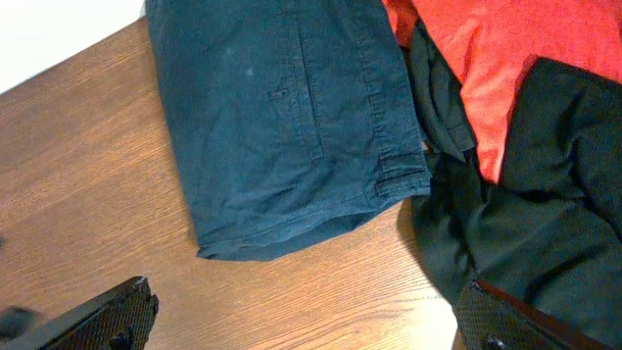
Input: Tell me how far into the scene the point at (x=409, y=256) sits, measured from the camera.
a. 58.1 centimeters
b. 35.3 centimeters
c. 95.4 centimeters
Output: b
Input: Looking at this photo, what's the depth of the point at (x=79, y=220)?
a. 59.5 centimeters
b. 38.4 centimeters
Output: b
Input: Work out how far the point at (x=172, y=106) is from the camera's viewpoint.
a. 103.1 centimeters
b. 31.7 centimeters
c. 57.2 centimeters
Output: b
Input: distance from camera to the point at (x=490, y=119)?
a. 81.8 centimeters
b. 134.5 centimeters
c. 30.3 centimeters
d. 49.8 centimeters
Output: c
